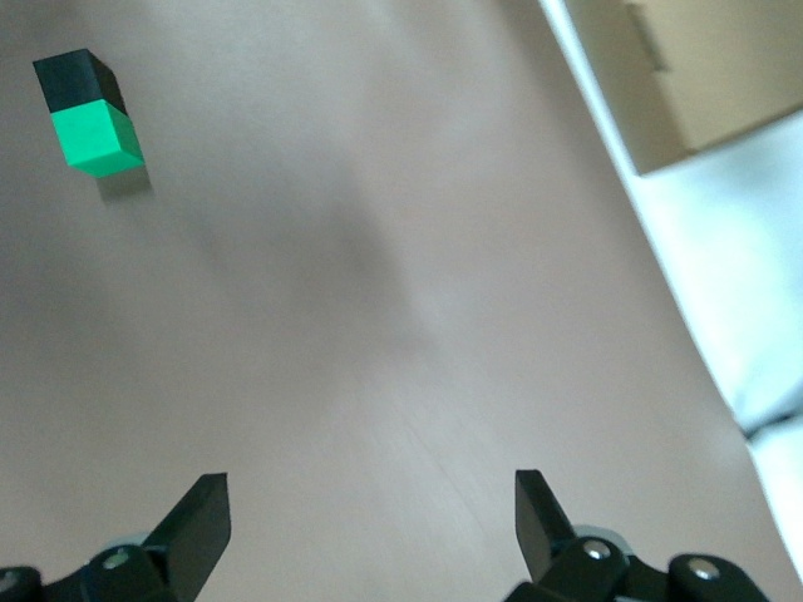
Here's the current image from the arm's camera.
**Question:** How far is the small bright green solid cube in front of your fingers, counting only the direction they point, in cm?
**Answer:** 16.0

**Question:** Before grasping the small bright green solid cube, what lateral and vertical alignment move is needed, in cm? Count right and down as positive.
**Answer:** -18.3, -14.9

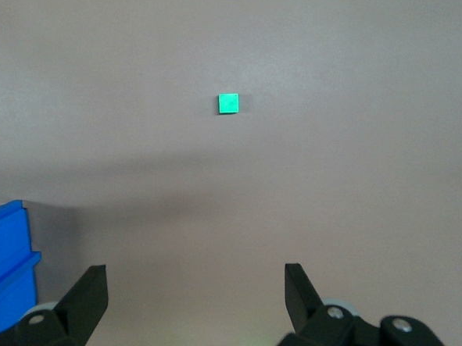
**Question:** How far is the small bright green solid cube in front of your fingers, counting only the direction they point, in cm?
**Answer:** 41.2

**Question:** Before grasping the small bright green solid cube, what lateral and vertical alignment move is needed, in cm? Use signs: + is right and down.
**Answer:** 3.8, -12.3

